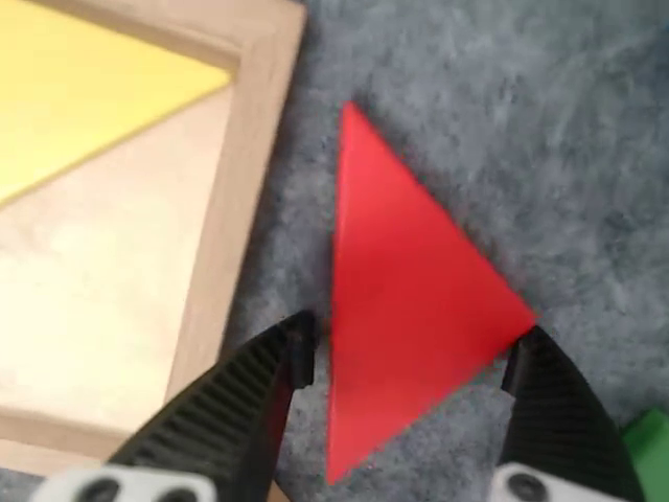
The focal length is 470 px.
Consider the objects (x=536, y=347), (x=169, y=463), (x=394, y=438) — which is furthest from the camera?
(x=394, y=438)

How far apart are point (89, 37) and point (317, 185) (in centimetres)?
5.2

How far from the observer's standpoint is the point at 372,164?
0.319 feet

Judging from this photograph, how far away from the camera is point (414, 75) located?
0.326 feet

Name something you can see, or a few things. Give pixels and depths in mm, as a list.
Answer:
- red triangle (402, 295): 108 mm

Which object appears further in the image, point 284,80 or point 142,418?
point 142,418

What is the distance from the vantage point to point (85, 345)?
11.6 cm

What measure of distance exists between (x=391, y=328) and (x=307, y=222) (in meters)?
0.032

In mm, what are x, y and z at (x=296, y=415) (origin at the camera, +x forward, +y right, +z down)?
(126, -9, 45)

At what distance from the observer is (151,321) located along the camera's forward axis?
0.114m

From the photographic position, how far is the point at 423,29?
9.7 centimetres

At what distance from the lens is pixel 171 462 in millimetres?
77

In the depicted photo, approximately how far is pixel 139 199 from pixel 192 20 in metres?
0.039

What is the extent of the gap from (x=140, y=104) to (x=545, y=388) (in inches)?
3.79

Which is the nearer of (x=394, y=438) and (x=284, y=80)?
(x=284, y=80)

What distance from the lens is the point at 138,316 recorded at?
0.114 metres

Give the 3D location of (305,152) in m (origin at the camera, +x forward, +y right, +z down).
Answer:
(0.104, -0.005, -0.021)

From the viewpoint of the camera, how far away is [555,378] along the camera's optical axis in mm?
96
